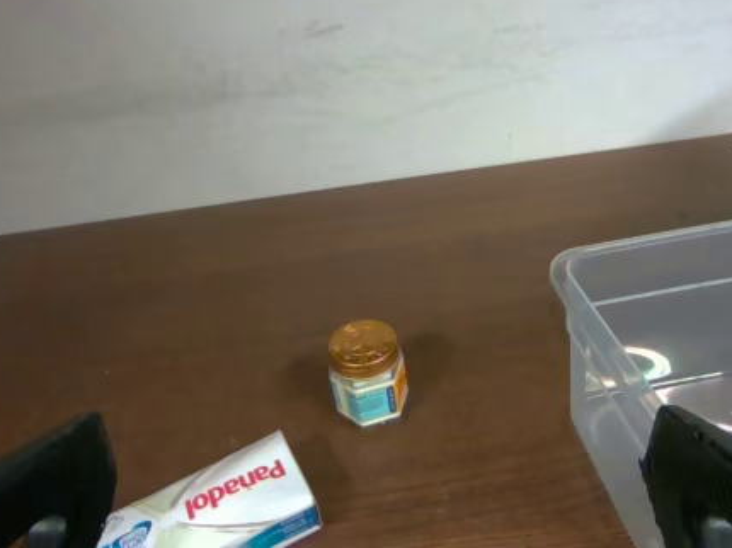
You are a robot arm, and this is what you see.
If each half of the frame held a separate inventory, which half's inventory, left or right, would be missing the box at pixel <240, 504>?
Right.
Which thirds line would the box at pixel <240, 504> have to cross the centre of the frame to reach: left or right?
Right.
